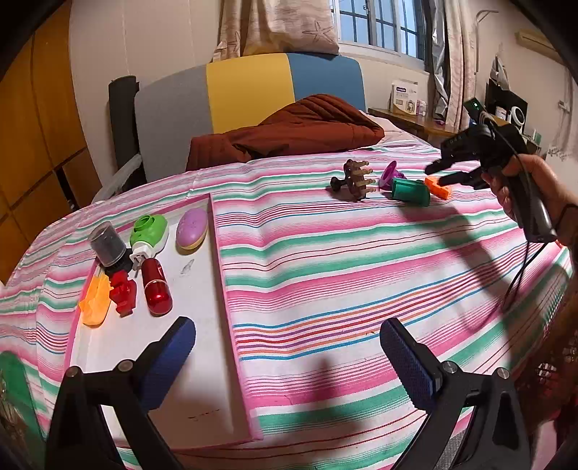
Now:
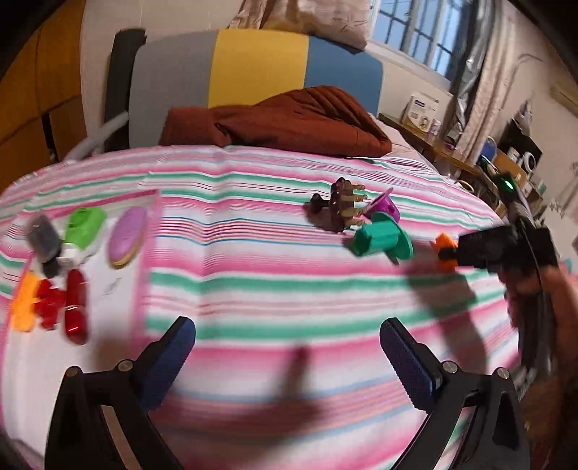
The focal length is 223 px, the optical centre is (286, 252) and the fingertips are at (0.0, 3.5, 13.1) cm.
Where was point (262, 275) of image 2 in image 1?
[309, 235]
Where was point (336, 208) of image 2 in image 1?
[351, 181]
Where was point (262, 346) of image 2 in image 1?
[323, 277]
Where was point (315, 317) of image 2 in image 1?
[357, 253]
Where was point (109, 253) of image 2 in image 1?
[178, 244]
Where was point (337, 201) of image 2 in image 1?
[351, 176]
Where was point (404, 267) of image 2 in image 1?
[415, 216]
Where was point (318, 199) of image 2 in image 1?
[336, 180]
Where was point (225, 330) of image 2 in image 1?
[292, 274]
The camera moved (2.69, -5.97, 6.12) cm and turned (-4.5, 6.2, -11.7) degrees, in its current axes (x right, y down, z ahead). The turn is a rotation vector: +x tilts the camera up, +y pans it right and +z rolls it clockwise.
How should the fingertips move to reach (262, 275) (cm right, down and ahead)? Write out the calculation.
Match in image 1: (309, 235)
Lens distortion: small
Without the rotation = (309, 235) rotated by (4.5, -6.2, 11.7) degrees = (290, 220)
Disparity in y = 220 - 275 = -55 px
Pixels from centre = 220 - 252 = -32 px
Depth = (focal length × move down - pixels from centre × move ahead) / disparity = (223 × (-5.97) - (-32) × 6.12) / (-55) = (-1331.31 - (-195.84)) / (-55) = -1135.47 / (-55) = 20.6 cm
Right of the camera = (x - centre x) × depth / focal length = (262 - 286) × 20.6 / 223 = -2.2 cm
Down from the camera = (y - centre y) × depth / focal length = (275 - 252) × 20.6 / 223 = 2.1 cm
From the fingertips = (right, down, depth) - fingertips = (-2.2, 2.1, 20.6) - (0.0, 3.5, 13.1) = (-2.2, -1.4, 7.5) cm
If I closed now, would that point be between the fingertips? no
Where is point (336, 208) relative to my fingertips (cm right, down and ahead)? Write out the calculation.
Match in image 1: (351, 181)
Lens distortion: too large to triangulate
Depth by eye ≈ 24.1 cm
Right of the camera ≈ 5.5 cm
Down from the camera ≈ -5.0 cm
From the fingertips = (right, down, depth) - fingertips = (5.5, -5.0, 24.1) - (0.0, 3.5, 13.1) = (5.5, -8.5, 11.0) cm
If I closed now, would that point be between the fingertips? no
